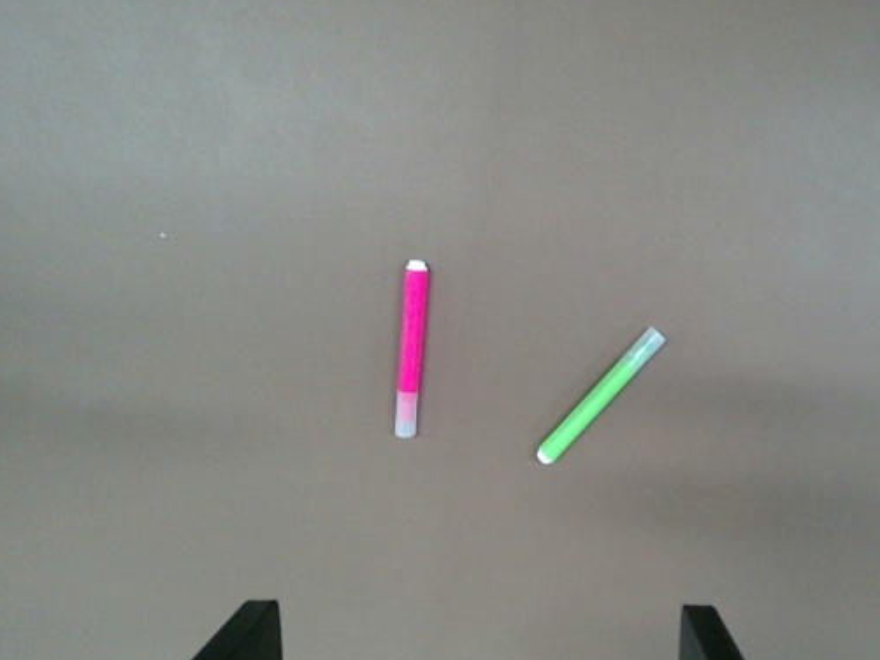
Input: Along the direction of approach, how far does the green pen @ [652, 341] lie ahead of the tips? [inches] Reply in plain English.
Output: Around 13.7 inches forward.
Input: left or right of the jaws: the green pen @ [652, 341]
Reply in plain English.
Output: From what I can see, right.
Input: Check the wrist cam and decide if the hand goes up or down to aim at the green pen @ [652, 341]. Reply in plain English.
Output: Looks like up.
